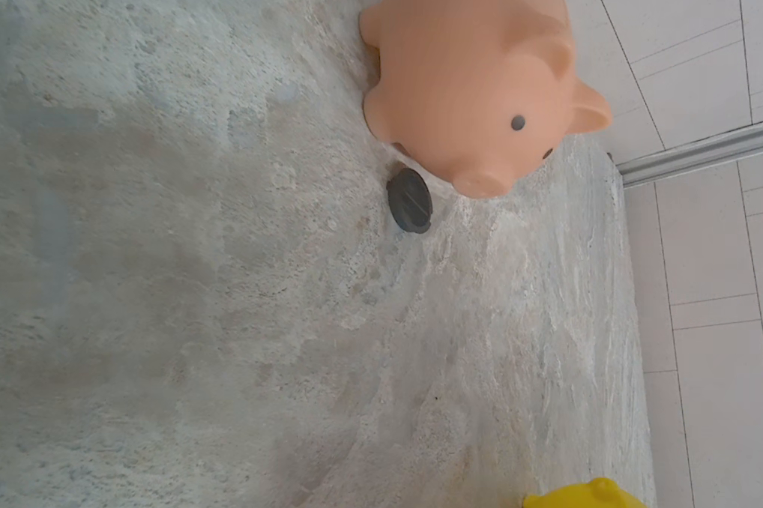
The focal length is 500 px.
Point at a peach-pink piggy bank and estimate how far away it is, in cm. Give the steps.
Location: (480, 96)
Opposite edges: (373, 134), (565, 6)
Apparent span = √((565 - 373)² + (134 - 6)²) = 231 px
Physical span ≈ 11.0 cm
Depth = focal length · physical span / apparent span = 500 · 11.0 / 231 = 23.8 cm
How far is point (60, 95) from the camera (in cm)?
14.4
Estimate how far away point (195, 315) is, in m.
0.170
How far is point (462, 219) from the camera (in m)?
0.338
